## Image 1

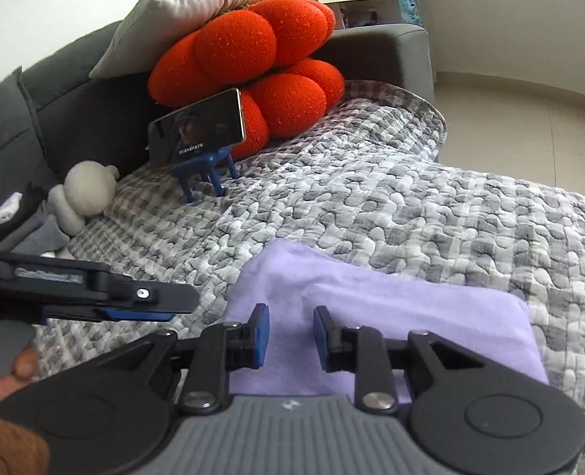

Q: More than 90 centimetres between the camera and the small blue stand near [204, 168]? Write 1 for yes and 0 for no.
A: 0
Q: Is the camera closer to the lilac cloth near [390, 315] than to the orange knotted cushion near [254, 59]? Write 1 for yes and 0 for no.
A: 1
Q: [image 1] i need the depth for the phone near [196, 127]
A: It's roughly 38.0 centimetres from the lens.
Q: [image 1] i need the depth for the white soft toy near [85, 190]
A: About 45.8 centimetres from the camera.
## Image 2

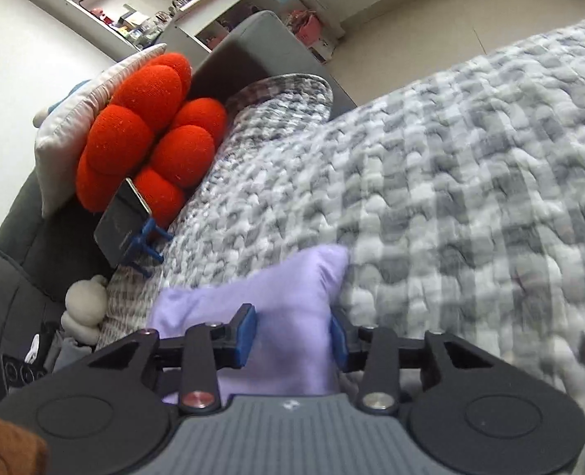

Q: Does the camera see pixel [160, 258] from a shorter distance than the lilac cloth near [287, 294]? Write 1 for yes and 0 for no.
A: 0
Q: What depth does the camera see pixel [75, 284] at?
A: Depth: 56.0 centimetres.
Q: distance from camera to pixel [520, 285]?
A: About 10.0 centimetres from the camera.
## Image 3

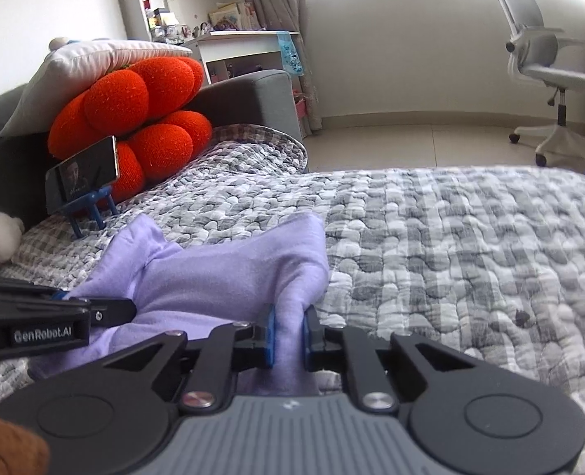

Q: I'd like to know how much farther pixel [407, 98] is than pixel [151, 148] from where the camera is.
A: Close to 128.7 centimetres.
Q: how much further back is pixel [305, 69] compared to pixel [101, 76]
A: My estimate is 131.3 centimetres.
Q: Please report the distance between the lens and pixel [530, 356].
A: Maybe 11.0 centimetres.
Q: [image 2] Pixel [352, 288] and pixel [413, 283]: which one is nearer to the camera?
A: Pixel [413, 283], I think.
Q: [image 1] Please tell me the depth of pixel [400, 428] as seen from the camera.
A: Close to 4.7 centimetres.
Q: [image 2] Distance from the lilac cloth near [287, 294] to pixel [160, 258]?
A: Roughly 35.4 centimetres in a straight line.
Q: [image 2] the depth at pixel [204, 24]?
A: Roughly 97.5 centimetres.
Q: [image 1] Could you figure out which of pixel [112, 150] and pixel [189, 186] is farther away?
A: That would be pixel [112, 150].
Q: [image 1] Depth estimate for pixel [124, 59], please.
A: Roughly 46.5 centimetres.
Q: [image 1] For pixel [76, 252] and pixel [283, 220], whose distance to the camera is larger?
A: Looks like pixel [76, 252].
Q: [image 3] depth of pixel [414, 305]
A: That's 16.2 centimetres.
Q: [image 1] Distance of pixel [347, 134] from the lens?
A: The depth is 43.5 centimetres.
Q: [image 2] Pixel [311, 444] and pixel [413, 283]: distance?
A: Straight line: 11.3 centimetres.
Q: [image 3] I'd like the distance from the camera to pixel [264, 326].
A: Around 10.5 centimetres.
